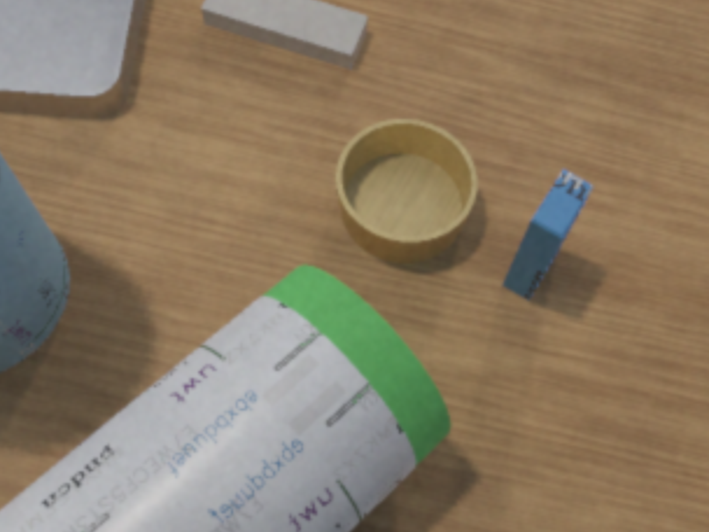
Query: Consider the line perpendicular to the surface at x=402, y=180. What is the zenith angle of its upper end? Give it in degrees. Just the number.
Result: 0
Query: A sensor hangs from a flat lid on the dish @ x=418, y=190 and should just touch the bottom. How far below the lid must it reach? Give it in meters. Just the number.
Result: 0.02
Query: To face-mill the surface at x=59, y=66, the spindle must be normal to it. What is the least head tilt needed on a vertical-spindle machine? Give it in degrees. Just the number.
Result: 0
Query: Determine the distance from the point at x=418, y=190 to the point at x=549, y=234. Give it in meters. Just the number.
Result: 0.07
